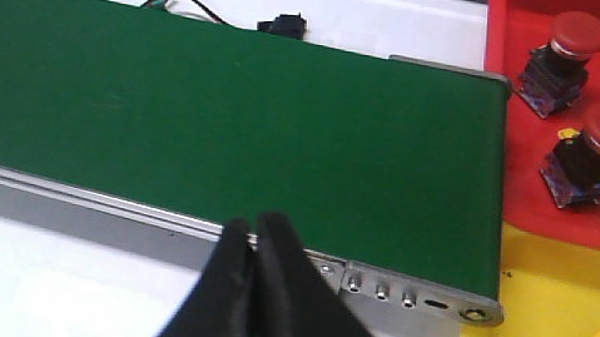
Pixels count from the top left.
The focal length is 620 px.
Check: the red button located at [580, 33] lies to the left of the end effector?
No
Depth estimate for the yellow tray located at [563, 290], please. Report lengths in mm. A rough figure will do.
378 mm
Which side would I find the yellow tray located at [563, 290] on relative to my fingers, left or right?
Right
Can you tell how far the red button located at [580, 33] is from the camera, in mm? A rough figure will do.
413 mm
Looking at this wrist-camera photo, should the end effector go up or down to be pointed right at the yellow tray located at [563, 290]?
Down
